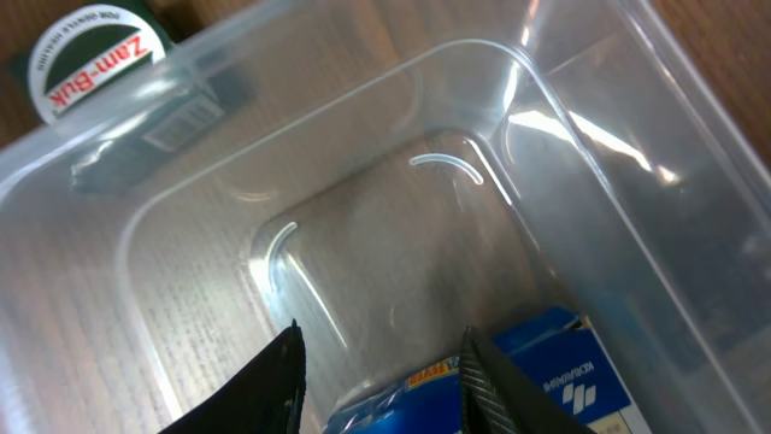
Q1. Where along the depth axis is the container at (475, 163), counting from the camera in mm? Format: JSON
A1. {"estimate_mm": 165}

Q2. The gripper should point straight at the container at (475, 163). How far must it move in each in-plane direction in mm? Format: JSON Positive means right and down.
A2. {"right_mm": 39, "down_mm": -22}

